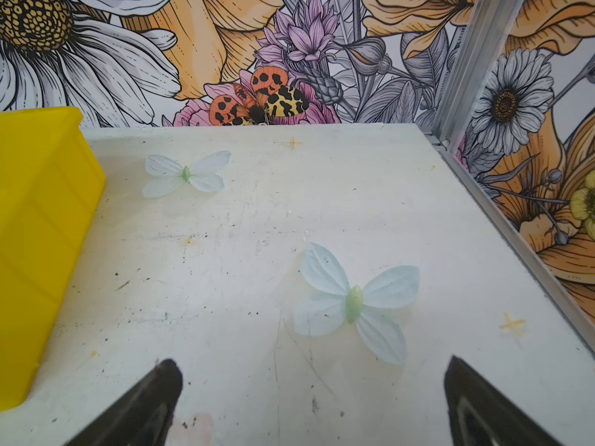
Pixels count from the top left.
(1) Robot self-check: advance 3 centimetres in gripper direction; still short of the yellow bin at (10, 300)? (yes/no)
Solution: Yes.
(2) Find: distance between gripper tips and the small yellow cross at (511, 325).
Solution: 19 centimetres.
(3) Horizontally speaking, is the yellow bin right of the tool tip? (yes/no)
Solution: No.
